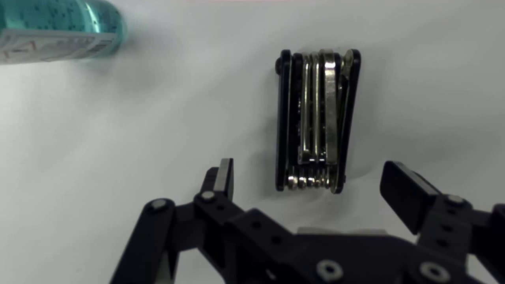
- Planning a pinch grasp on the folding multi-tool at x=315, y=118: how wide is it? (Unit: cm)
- about 4.3 cm
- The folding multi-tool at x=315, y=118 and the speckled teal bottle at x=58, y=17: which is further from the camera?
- the folding multi-tool
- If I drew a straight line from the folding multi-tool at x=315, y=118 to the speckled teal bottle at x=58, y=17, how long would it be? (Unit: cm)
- about 13.1 cm
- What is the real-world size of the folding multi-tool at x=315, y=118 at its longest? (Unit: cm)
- about 8.4 cm
